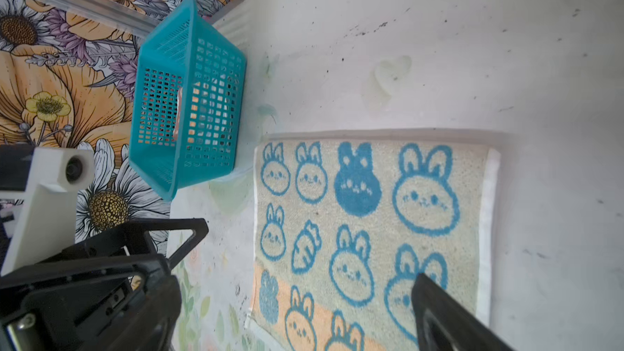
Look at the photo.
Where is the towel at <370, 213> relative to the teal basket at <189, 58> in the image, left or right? right
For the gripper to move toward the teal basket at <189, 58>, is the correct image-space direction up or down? up
